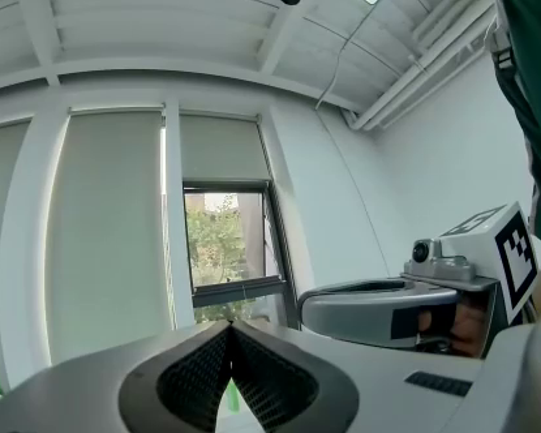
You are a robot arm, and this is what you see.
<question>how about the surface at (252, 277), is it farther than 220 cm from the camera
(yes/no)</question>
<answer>No</answer>
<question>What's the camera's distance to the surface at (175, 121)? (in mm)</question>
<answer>Approximately 1072 mm</answer>
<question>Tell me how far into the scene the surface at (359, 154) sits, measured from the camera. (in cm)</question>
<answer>Approximately 185.6 cm</answer>
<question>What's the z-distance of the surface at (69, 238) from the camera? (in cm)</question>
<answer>Approximately 73.1 cm</answer>
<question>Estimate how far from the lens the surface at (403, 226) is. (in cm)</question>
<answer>Approximately 186.9 cm</answer>
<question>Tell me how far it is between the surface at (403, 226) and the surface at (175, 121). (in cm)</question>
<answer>Approximately 217.8 cm</answer>
